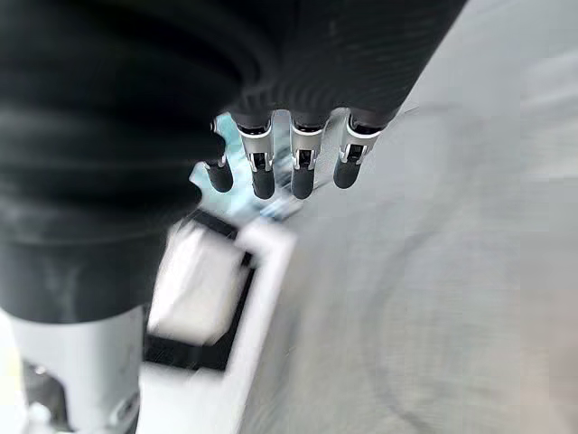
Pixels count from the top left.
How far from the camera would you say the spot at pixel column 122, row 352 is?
approx. 7.0cm
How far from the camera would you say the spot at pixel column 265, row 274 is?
approx. 117.5cm
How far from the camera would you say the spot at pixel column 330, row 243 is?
approx. 105.5cm
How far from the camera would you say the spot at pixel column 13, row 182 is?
approx. 4.5cm
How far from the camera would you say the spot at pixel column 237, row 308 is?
approx. 109.5cm
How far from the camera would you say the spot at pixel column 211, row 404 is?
approx. 100.4cm
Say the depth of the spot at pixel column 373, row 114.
approx. 11.7cm
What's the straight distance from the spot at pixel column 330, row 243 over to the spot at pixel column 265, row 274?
approx. 30.3cm
